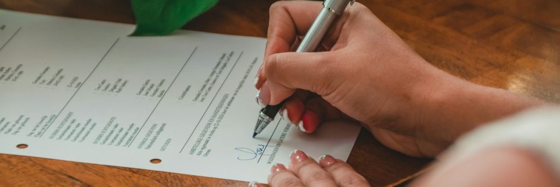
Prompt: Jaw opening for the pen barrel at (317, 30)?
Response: 0.9cm

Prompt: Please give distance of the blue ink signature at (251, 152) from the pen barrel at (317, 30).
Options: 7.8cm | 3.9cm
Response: 7.8cm

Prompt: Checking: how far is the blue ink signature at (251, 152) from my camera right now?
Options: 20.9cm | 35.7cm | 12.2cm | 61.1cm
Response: 61.1cm

